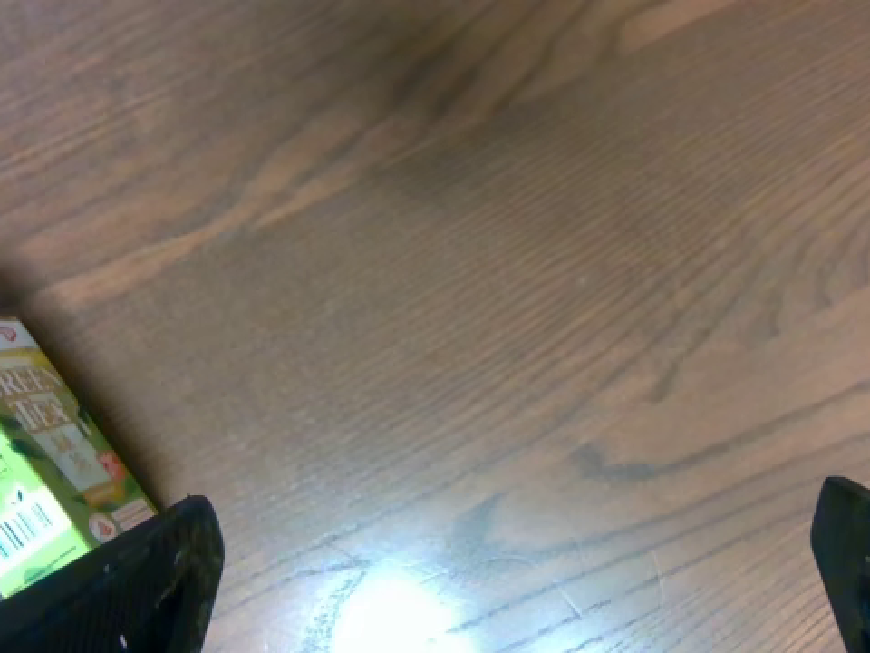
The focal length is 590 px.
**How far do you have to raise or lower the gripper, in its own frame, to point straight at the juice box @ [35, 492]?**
89 mm down

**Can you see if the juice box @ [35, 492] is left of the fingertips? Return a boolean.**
True

